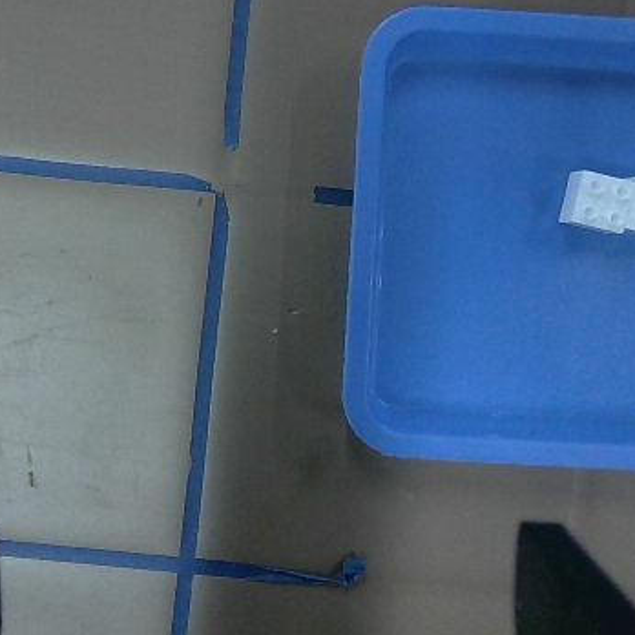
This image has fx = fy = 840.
Operator: In the direction the gripper is pointing, how far off is the blue tray located at [517, 336]?
(A) 0.36 metres (B) 0.18 metres
Robot: A
Operator: Checking alignment with the blue tray located at [517, 336]: does the arm go left or right?
(A) left (B) right
Robot: B
